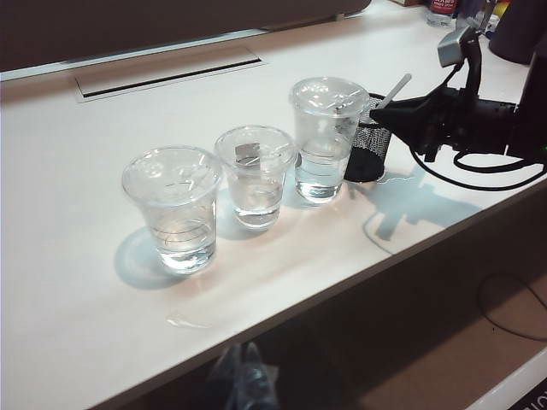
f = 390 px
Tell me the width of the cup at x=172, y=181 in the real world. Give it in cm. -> 7.8 centimetres
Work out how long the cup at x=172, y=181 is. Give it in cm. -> 13.3 centimetres
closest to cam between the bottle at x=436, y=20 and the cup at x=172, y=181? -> the cup
